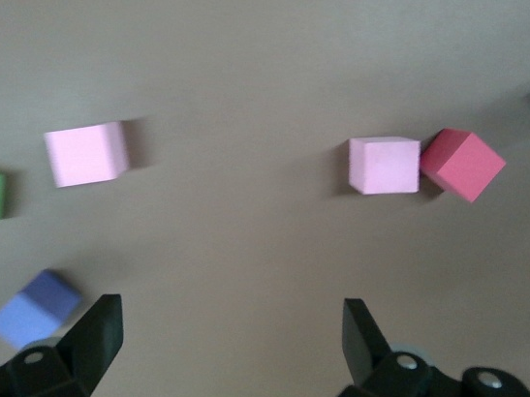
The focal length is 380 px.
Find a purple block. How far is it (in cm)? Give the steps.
Position in the image: (33, 309)
Opposite edges: (17, 293), (54, 330)
Apparent size = sqrt((54 - 17)^2 + (330 - 293)^2) = 52 px
Real size: about 6.1 cm
Depth = focal length * real size / apparent size = 380 * 6.1 / 52 = 44.6 cm
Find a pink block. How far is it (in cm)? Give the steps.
Position in the image: (85, 154)
Opposite edges: (83, 126), (92, 182)
Apparent size = sqrt((92 - 83)^2 + (182 - 126)^2) = 57 px
Real size: about 6.0 cm
Depth = focal length * real size / apparent size = 380 * 6.0 / 57 = 40.0 cm
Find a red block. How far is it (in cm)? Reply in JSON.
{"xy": [462, 164], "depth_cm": 43.3}
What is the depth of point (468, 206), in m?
0.51
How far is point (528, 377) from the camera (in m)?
0.56
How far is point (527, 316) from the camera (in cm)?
54.4
